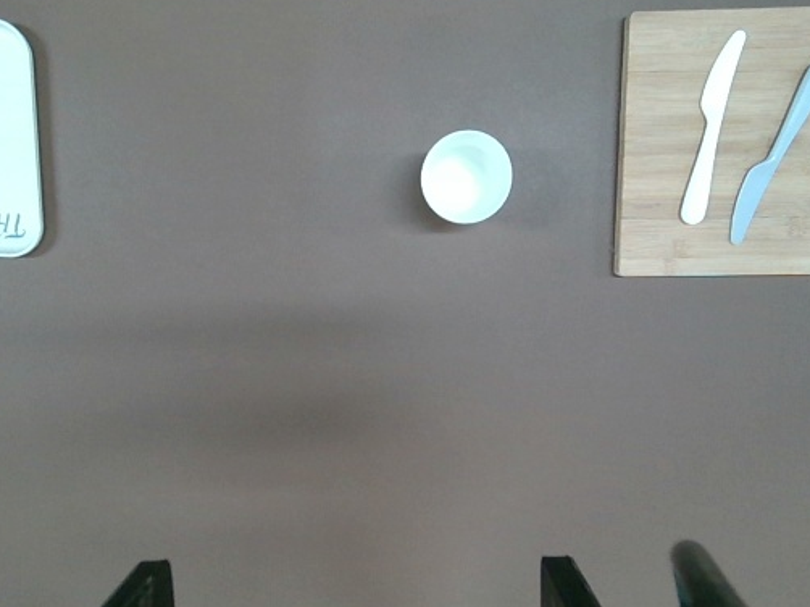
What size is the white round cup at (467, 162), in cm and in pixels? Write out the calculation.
Physical span ≈ 7.9 cm
Edge pixels: (467, 129), (467, 223)
Span in the image = 223 − 129 = 94 px
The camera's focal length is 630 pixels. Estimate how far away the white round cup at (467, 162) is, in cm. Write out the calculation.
Distance = focal length × physical span ÷ span in the image = 630 × 7.9 ÷ 94 = 52.9 cm
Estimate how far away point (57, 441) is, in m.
0.655
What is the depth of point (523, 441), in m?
0.642
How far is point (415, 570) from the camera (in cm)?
67.1
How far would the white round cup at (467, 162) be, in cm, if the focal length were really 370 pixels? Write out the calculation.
Distance = focal length × physical span ÷ span in the image = 370 × 7.9 ÷ 94 = 31.1 cm
